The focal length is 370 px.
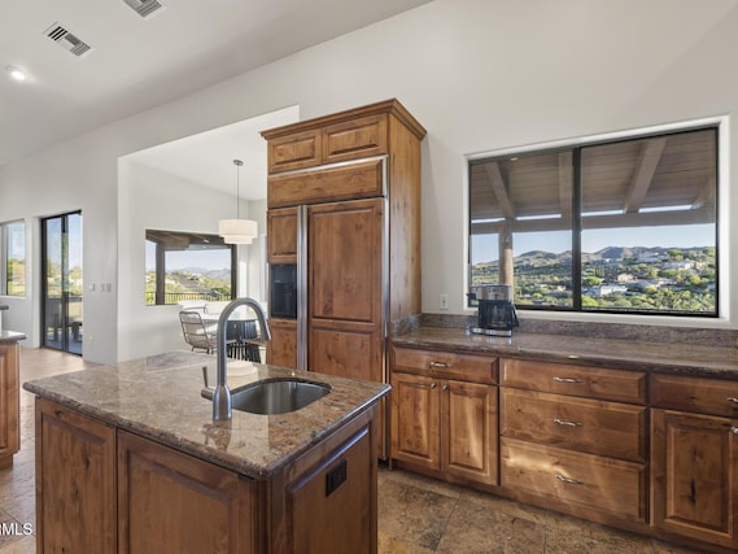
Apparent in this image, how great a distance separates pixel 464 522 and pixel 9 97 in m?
6.92

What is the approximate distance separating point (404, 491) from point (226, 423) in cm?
167

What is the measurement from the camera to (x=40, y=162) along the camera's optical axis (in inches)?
243

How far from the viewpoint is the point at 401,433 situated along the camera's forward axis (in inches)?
97.1

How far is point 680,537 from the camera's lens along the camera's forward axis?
6.05 feet

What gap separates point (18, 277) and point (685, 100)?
9676 millimetres

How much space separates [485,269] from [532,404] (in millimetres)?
1153

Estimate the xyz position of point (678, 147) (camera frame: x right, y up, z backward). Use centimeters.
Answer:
(198, 83, -245)

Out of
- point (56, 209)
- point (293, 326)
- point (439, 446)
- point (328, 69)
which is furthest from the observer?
point (56, 209)

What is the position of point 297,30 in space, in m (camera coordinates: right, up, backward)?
(-0.63, 2.15, -3.21)

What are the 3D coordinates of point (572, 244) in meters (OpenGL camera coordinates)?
(1.45, 0.23, -2.70)

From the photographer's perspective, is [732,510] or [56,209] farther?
[56,209]

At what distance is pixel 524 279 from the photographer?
2841mm

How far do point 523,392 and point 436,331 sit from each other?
782 millimetres

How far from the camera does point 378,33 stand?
10.2ft

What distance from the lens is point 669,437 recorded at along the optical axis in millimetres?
1826

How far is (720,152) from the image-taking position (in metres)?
2.32

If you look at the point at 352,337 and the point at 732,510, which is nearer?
the point at 732,510

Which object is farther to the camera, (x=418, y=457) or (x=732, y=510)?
(x=418, y=457)

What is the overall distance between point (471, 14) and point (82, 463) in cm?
353

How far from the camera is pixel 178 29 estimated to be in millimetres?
3276

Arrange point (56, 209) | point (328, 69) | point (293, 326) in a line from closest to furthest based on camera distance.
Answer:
point (293, 326)
point (328, 69)
point (56, 209)

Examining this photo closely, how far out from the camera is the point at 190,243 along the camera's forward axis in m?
6.42
